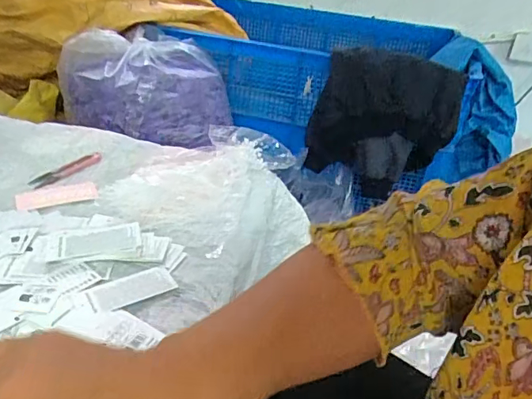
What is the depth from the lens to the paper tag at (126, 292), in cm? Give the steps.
Opposite edges: (90, 303), (172, 276)
Real size across the line of sight: about 8.6 cm
Size in the image = sqrt((172 - 90)^2 + (303 - 276)^2) = 86 px
Focal length: about 490 px
Depth = focal length * real size / size in the image = 490 * 8.6 / 86 = 49.0 cm
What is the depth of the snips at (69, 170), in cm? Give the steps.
Opposite edges: (31, 186), (101, 155)
Real size across the line of sight: about 10.7 cm
Size in the image = sqrt((101 - 31)^2 + (186 - 155)^2) = 77 px
Depth = focal length * real size / size in the image = 490 * 10.7 / 77 = 68.1 cm
